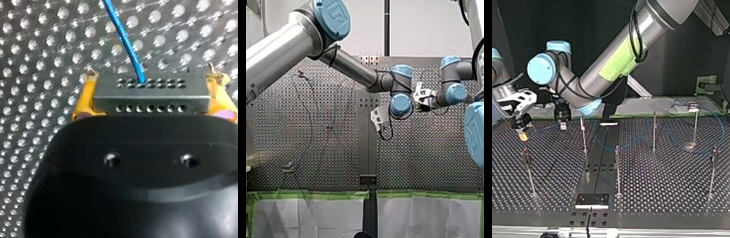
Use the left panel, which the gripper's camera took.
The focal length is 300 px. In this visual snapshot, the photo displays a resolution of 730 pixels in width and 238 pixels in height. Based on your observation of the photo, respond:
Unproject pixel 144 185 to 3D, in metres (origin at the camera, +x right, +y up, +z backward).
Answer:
(0.006, -0.016, -0.070)

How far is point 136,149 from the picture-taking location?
0.081 meters

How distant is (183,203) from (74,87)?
0.248 metres

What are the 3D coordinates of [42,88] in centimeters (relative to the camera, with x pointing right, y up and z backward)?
(-7.9, 3.1, -31.3)

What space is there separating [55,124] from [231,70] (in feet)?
0.623

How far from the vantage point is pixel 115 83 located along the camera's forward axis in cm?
12.7

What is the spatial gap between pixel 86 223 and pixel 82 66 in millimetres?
233

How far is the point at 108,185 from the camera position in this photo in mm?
71

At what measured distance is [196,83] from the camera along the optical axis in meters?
0.123

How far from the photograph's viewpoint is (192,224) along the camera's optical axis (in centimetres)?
6.6

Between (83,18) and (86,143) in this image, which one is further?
(83,18)

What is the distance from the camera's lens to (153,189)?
0.069 meters

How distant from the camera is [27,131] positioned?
344 mm

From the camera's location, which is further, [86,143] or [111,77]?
[111,77]

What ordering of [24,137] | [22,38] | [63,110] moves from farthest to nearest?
[24,137] > [63,110] > [22,38]

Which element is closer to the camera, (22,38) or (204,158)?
(204,158)

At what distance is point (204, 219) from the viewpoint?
0.219 feet

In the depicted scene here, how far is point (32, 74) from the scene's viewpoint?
1.012 ft

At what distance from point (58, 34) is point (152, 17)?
0.291 ft

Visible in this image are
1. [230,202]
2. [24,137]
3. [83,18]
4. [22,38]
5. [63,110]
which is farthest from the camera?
[24,137]

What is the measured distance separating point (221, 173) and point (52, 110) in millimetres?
268

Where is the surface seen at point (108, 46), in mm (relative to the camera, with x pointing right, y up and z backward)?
(-9, 67, -274)

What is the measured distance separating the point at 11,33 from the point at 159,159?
0.261 metres
